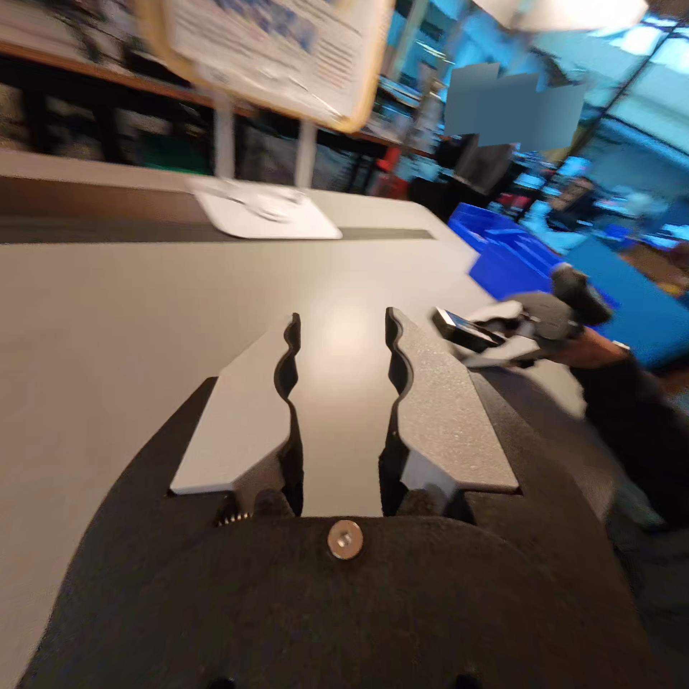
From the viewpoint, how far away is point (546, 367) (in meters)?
0.55

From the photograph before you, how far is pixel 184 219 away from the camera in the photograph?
42.1 cm

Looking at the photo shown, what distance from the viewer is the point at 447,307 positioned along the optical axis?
0.55 m

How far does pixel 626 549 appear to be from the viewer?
33.1 cm

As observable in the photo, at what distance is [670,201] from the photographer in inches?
176.04

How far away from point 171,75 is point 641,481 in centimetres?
191.6

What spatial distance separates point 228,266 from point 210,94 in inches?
56.84

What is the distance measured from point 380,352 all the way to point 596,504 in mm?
339

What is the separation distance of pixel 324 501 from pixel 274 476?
0.21 metres

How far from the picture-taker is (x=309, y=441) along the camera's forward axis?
0.920 ft

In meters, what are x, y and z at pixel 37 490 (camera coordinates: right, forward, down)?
(-0.200, 0.189, 0.095)

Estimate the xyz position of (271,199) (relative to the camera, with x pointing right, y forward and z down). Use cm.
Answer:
(-13.6, 53.7, -26.9)

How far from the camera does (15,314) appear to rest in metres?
0.25

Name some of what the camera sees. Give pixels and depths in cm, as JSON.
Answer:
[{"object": "tilted sign board", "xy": [268, 48], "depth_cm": 39.5}, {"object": "hub", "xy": [462, 330], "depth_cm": 39.5}, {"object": "table", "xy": [149, 317], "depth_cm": 29.9}]

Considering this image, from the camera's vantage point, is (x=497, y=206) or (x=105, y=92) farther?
(x=497, y=206)

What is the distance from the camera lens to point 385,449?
29.9 centimetres

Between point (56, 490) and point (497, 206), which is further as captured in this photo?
point (497, 206)

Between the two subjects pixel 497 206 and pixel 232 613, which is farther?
pixel 497 206
